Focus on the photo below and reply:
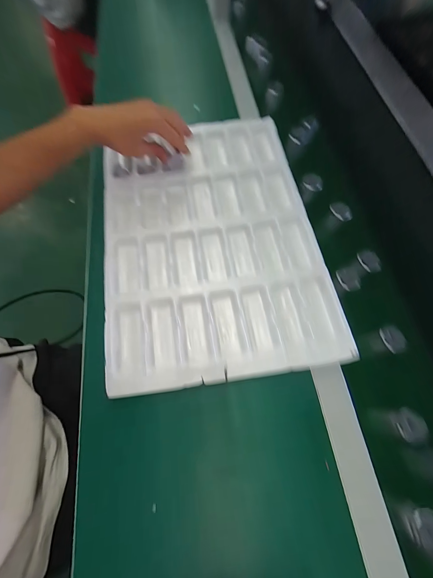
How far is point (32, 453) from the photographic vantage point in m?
0.33

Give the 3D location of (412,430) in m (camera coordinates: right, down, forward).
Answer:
(0.224, 0.162, 0.296)

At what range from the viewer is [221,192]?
0.44 metres

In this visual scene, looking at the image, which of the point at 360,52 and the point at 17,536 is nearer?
the point at 17,536

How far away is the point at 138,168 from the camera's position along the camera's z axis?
1.371ft

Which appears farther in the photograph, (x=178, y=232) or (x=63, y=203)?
(x=63, y=203)

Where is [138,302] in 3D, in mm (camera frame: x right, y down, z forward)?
(-110, 18, 353)

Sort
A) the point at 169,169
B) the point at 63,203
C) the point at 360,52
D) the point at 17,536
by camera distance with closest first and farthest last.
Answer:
1. the point at 17,536
2. the point at 169,169
3. the point at 360,52
4. the point at 63,203

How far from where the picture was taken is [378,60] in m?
0.80

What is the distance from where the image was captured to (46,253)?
126.1cm

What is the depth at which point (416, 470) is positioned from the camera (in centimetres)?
31.8

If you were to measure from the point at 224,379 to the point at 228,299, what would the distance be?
11.0 cm

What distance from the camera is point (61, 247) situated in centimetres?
127.8

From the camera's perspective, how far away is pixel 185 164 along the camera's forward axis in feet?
1.42

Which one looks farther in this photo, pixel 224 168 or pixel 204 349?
pixel 224 168

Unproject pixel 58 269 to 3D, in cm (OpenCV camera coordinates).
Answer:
(-83.4, -10.2, 130.8)

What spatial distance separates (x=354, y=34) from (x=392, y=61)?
15.4 cm

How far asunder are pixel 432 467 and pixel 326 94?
3.729 ft

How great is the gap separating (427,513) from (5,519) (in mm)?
450

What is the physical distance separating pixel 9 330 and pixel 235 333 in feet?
1.64

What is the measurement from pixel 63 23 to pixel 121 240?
47.15 inches

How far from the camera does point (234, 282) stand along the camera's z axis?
369 mm

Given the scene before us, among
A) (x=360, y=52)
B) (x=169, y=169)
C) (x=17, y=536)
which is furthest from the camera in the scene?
(x=360, y=52)
